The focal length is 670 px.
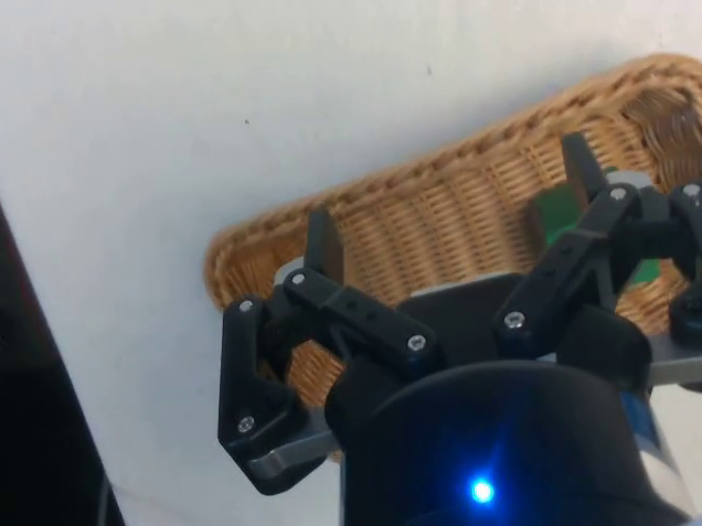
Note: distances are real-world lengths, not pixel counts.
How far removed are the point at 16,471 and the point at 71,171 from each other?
4.055 ft

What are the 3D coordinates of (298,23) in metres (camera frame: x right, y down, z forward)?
(-0.030, -0.135, 0.383)

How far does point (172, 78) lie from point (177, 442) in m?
0.301

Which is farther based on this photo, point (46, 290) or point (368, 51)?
point (46, 290)

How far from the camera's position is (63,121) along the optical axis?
0.424 meters

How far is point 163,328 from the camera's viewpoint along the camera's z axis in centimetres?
49.7

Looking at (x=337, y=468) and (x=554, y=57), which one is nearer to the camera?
(x=554, y=57)

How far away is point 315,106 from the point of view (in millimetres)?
406

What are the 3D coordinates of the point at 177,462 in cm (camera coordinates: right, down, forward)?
(-14.7, 16.9, 56.7)

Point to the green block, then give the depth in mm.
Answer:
(561,214), 375 mm

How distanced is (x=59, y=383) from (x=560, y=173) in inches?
54.35

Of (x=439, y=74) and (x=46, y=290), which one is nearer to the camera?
(x=439, y=74)

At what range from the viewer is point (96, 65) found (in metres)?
0.404

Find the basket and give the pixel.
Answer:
(439,231)

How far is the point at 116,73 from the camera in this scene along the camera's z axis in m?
0.405

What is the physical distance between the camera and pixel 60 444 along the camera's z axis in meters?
1.419

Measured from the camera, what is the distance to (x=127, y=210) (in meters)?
0.450

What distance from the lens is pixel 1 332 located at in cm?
148.4

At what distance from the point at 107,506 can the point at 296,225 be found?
1.252ft
